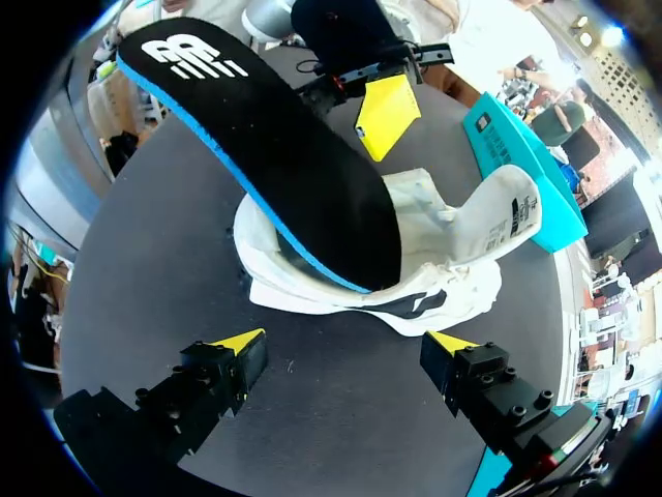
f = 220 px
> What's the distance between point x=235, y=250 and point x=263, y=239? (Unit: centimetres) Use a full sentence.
The real-world distance between point x=235, y=250 and point x=263, y=239 is approximately 10.7 cm.
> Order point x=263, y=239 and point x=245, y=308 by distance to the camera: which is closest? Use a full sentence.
Comparing how far point x=263, y=239 and point x=245, y=308 are from the camera, the nearer is point x=263, y=239.
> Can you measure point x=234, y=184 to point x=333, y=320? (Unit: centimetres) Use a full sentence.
From point x=234, y=184 to point x=333, y=320 it is 19.1 cm.
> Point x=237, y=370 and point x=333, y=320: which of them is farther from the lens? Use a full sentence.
Comparing how far point x=237, y=370 and point x=333, y=320 are from the camera, the farther is point x=333, y=320.
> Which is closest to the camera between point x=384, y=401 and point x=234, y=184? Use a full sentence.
Looking at point x=384, y=401 and point x=234, y=184, the camera sits closer to point x=384, y=401.
